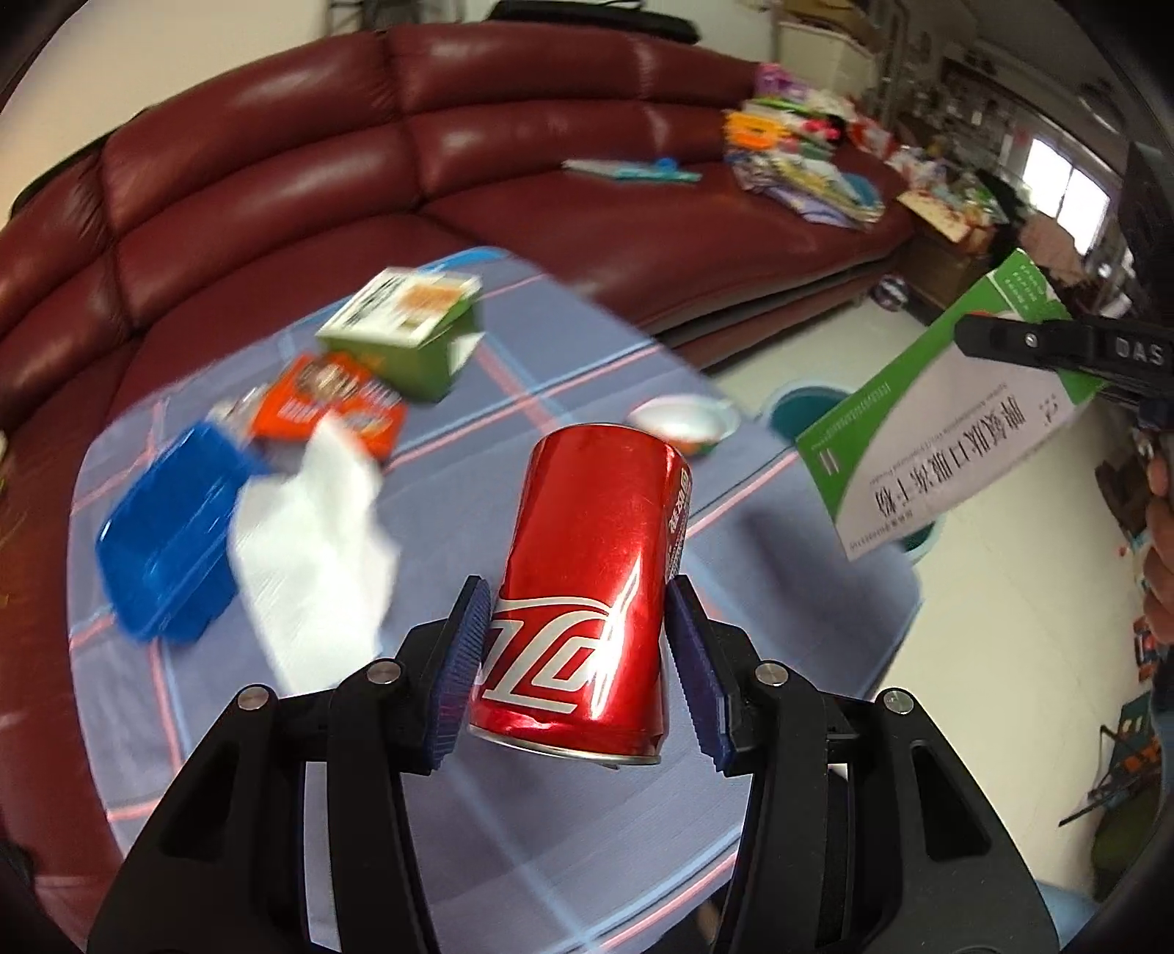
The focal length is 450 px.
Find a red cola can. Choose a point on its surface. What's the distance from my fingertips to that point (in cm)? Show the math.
Where the fingertips would meet: pixel (573, 596), depth ≈ 13.1 cm
Red cola can: pixel (594, 587), depth ≈ 10.4 cm
Forward = object depth - fingertip depth = 10.4 - 13.1 = -2.7 cm
Right of the fingertips ≈ 0.5 cm
Down from the fingertips ≈ -0.9 cm
Total distance = √(forward² + right² + down²) = √((-2.7)² + 0.5² + (-0.9)²) = 2.9 cm
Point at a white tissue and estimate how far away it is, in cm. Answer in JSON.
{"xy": [308, 543], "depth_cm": 23.0}
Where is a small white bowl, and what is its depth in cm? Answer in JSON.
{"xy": [686, 422], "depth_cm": 30.6}
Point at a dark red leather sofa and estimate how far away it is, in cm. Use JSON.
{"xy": [439, 147], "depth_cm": 77.8}
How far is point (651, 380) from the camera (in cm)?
35.5
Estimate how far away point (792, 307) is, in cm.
99.2
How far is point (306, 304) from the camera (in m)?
0.531
